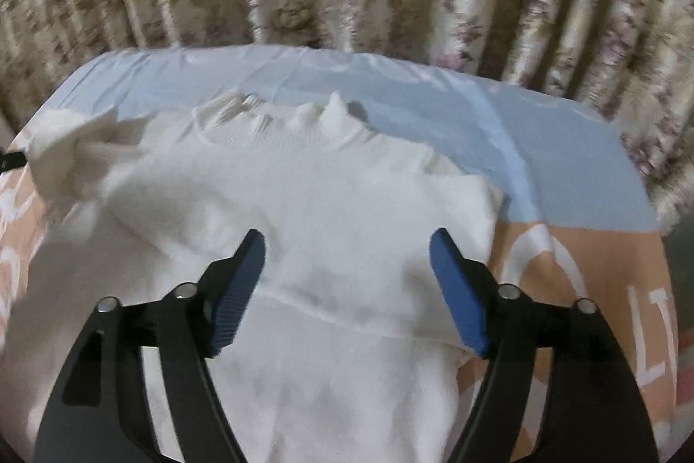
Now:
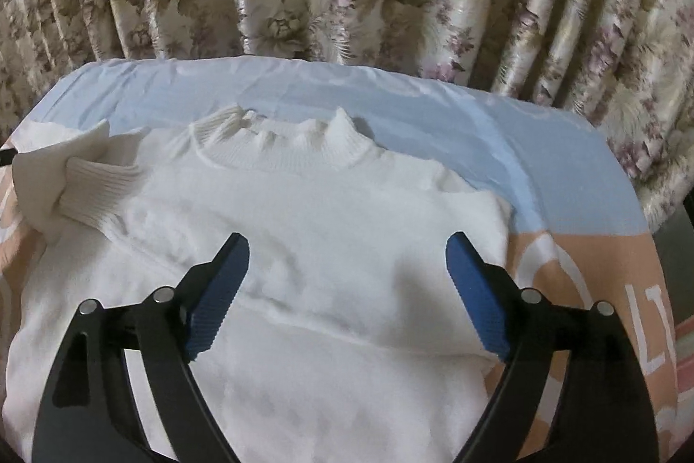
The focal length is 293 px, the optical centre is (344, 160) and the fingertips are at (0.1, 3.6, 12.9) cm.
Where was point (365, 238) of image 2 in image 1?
[352, 218]
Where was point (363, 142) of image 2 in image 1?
[355, 125]
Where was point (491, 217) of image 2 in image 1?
[479, 201]
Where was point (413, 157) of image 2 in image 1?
[404, 140]
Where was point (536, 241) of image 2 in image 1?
[529, 231]
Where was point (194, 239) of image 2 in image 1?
[192, 215]
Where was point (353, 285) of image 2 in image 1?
[340, 265]
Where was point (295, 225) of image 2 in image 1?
[286, 204]
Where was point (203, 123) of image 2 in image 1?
[205, 107]
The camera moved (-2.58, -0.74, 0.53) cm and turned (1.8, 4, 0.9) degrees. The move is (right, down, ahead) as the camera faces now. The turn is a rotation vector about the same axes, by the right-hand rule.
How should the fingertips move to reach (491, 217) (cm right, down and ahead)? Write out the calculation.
Match in image 1: (479, 201)
Lens distortion: too large to triangulate
Estimated depth ≈ 20.7 cm
Right of the camera ≈ 11.6 cm
Down from the camera ≈ 4.5 cm
Offset = (right, down, depth) - fingertips = (11.6, 4.5, 20.7) - (0.1, 3.6, 12.9) = (11.5, 0.9, 7.8) cm
If I closed now, would that point be between the fingertips? no
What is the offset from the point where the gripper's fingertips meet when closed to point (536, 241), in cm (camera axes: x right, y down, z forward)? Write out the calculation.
Match in image 1: (529, 231)
Lens distortion: too large to triangulate
Estimated depth ≈ 21.6 cm
Right of the camera ≈ 17.3 cm
Down from the camera ≈ 7.3 cm
Offset = (right, down, depth) - fingertips = (17.3, 7.3, 21.6) - (0.1, 3.6, 12.9) = (17.2, 3.7, 8.7) cm
If I closed now, would that point be between the fingertips? no
